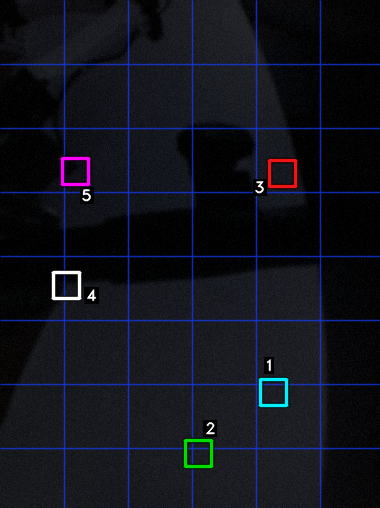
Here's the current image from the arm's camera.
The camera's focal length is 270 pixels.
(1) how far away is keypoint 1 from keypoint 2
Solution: 178mm
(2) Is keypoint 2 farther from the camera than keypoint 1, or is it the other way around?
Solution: keypoint 1
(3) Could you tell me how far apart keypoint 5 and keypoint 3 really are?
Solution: 595mm
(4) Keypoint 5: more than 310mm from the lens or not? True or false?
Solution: true
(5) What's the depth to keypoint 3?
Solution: 719mm
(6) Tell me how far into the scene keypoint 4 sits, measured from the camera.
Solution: 778mm
